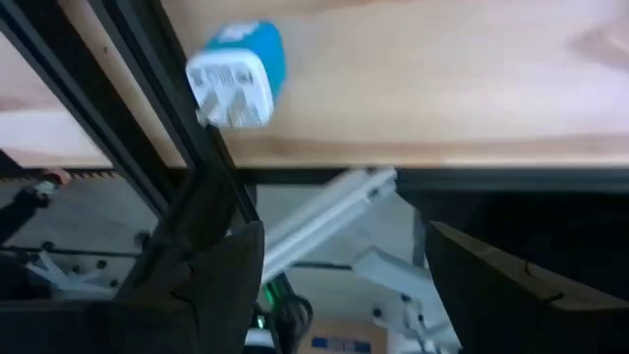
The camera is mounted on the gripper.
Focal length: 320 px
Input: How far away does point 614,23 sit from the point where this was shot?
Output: About 20cm.
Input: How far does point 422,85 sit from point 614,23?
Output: They're about 12cm apart.
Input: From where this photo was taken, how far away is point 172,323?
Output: 5cm, roughly.
